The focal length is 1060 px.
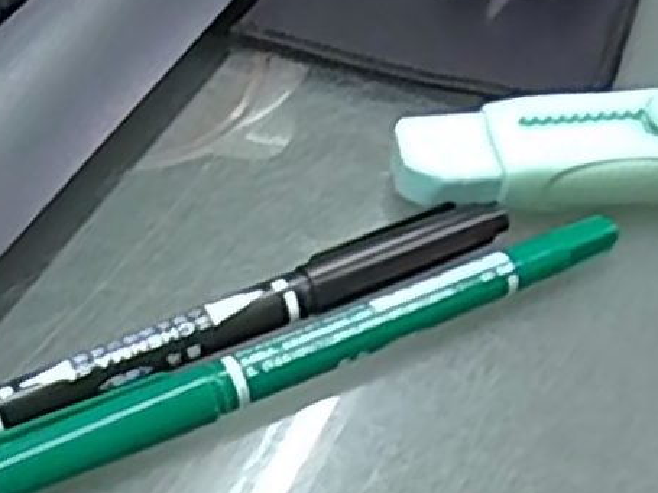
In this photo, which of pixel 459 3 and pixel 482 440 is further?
pixel 459 3

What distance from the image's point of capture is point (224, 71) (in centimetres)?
27.2

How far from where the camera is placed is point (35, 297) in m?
0.22

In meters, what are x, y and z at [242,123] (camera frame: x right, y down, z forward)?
(-0.021, -0.030, 0.260)

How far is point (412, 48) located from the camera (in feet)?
0.90

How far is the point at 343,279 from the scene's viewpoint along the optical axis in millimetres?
219

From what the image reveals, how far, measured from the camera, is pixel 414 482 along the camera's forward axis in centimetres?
19.9

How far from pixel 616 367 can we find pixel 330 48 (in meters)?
0.11

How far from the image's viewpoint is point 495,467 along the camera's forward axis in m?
0.20

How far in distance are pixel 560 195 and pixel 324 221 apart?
5.2 centimetres

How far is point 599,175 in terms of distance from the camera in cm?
23.5

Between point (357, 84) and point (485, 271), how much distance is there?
7.1 centimetres

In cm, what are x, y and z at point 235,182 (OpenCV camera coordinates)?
(-2.2, -1.5, 24.5)

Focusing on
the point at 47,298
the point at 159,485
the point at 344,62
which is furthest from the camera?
the point at 344,62

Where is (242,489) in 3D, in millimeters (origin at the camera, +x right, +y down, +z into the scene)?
(-16, 45, 195)

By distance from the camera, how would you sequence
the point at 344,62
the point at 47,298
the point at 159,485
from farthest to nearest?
the point at 344,62, the point at 47,298, the point at 159,485

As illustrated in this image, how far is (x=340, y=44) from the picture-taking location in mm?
276

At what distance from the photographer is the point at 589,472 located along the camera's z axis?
204mm

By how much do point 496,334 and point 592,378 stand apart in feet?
0.07

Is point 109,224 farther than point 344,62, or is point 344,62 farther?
point 344,62

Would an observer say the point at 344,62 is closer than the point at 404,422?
No

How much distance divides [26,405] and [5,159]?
5.8cm

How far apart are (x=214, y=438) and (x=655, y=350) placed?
0.303ft
